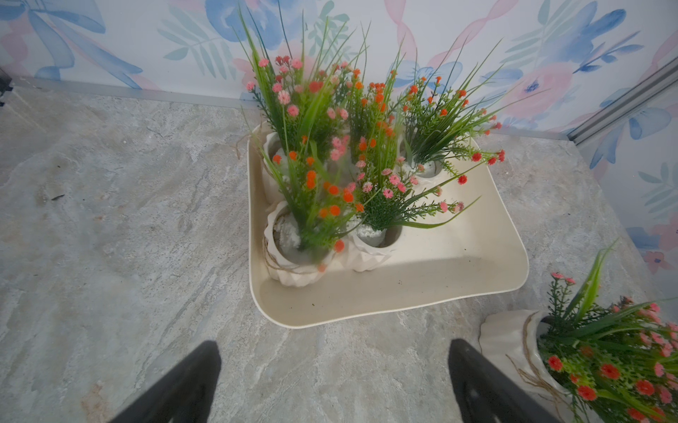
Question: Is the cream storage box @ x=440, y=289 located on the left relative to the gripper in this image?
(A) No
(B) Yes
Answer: (A) No

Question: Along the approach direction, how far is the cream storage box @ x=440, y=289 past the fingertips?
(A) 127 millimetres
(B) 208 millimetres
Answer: (B) 208 millimetres

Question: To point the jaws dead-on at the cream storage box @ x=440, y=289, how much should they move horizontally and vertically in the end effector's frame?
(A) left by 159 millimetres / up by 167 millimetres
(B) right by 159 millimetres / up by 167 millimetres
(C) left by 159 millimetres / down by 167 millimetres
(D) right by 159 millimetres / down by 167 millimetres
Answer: (D) right by 159 millimetres / down by 167 millimetres

